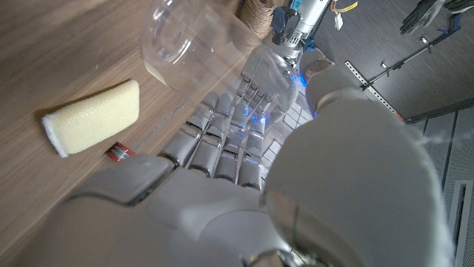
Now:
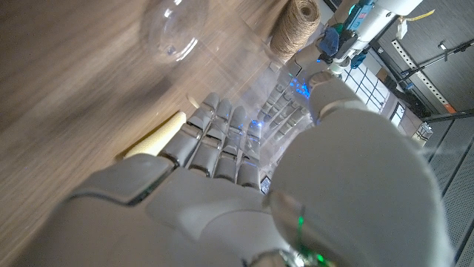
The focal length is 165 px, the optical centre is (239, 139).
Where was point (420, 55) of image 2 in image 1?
[368, 73]
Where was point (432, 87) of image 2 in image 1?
[382, 100]
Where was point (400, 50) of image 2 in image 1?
[352, 69]
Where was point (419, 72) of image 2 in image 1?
[370, 87]
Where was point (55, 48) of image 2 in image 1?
out of view
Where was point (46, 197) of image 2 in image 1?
out of view
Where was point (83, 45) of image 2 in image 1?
out of view
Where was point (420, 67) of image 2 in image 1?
[370, 82]
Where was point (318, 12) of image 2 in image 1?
[273, 2]
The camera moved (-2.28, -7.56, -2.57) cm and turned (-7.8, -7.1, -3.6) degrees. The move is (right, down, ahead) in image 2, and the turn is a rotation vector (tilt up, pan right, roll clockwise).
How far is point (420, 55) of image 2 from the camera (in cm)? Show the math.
Match in image 1: (368, 73)
Lens distortion: small, but non-square pixels can throw off triangulation
Depth by eye: about 152.1 cm
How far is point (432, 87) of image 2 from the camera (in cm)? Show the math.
Match in image 1: (382, 100)
Lens distortion: small
With the camera's turn undone = (382, 100) rotated by (7.8, 7.1, 3.6) degrees = (433, 80)
Disparity in y = 80 - 87 = -7 px, too small to triangulate
Depth by eye: about 163.0 cm
